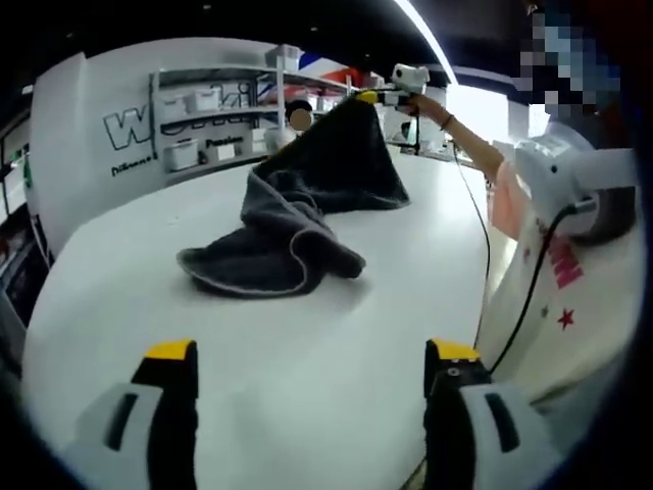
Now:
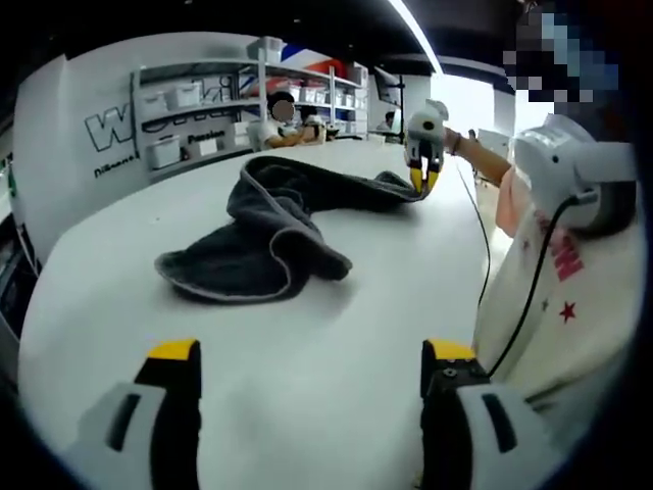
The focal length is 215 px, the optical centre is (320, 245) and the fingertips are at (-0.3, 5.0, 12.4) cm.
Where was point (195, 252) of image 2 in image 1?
[215, 249]
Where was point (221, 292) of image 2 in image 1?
[239, 286]
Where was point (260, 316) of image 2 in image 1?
[275, 311]
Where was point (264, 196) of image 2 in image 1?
[279, 199]
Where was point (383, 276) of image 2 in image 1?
[394, 275]
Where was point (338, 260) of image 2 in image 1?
[354, 260]
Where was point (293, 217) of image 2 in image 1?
[309, 219]
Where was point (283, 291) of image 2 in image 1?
[299, 287]
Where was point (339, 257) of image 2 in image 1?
[355, 257]
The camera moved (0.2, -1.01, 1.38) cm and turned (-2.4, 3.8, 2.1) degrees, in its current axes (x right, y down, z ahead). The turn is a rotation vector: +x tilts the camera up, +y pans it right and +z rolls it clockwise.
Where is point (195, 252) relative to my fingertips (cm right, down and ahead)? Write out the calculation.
In image 1: (215, 249)
Lens distortion: too large to triangulate
Estimated depth ≈ 25.5 cm
Right of the camera ≈ -16.9 cm
Down from the camera ≈ 1.0 cm
From the fingertips = (right, down, depth) − fingertips = (-16.9, 1.0, 25.5) − (-0.3, 5.0, 12.4) = (-16.6, -4.0, 13.1) cm
Between the fingers? no
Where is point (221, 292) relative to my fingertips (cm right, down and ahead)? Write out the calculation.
In image 1: (239, 286)
Lens distortion: too large to triangulate
Estimated depth ≈ 21.5 cm
Right of the camera ≈ -10.9 cm
Down from the camera ≈ 5.2 cm
From the fingertips = (right, down, depth) − fingertips = (-10.9, 5.2, 21.5) − (-0.3, 5.0, 12.4) = (-10.6, 0.2, 9.1) cm
Between the fingers? no
